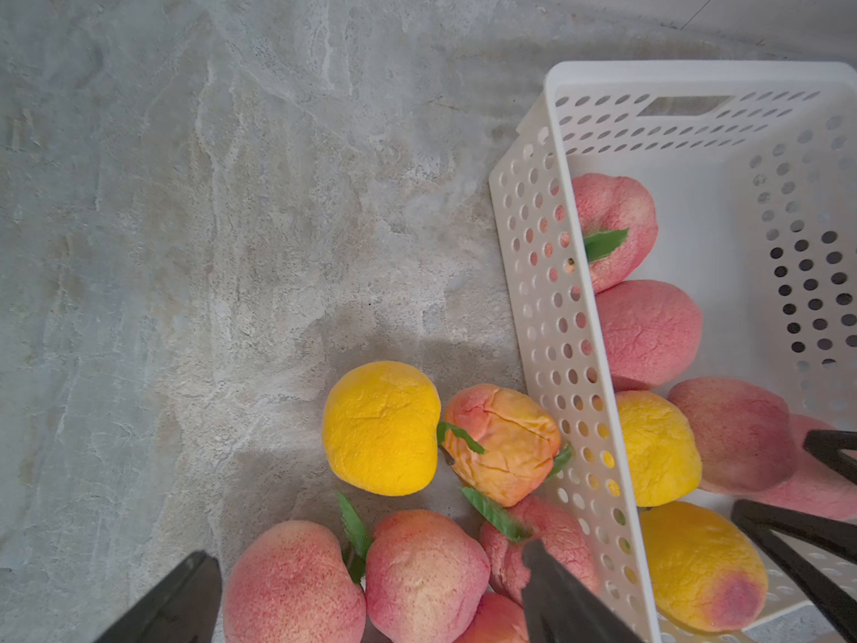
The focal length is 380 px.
(1) Which way does the white perforated basket at (750, 146) travel if it's shoved outward, away from the photo's middle, right or left?
Solution: right
(2) Suppose the gripper picks items starting from the bottom of the frame and working up. Which of the pink peach at (649, 315) or the orange peach at (510, 425) does it pick first?
Solution: the orange peach
(3) Which way should the gripper drift, left or right, to bump into the pink peach at (649, 315)?
Solution: right
(4) Tracing a straight line with your finger from the pink peach at (649, 315) toward the orange peach at (510, 425), do you move right or left?
Solution: left
(5) If a hook dragged the white perforated basket at (750, 146) horizontally until it lined up with the picture's centre, would it move right or left?
Solution: left
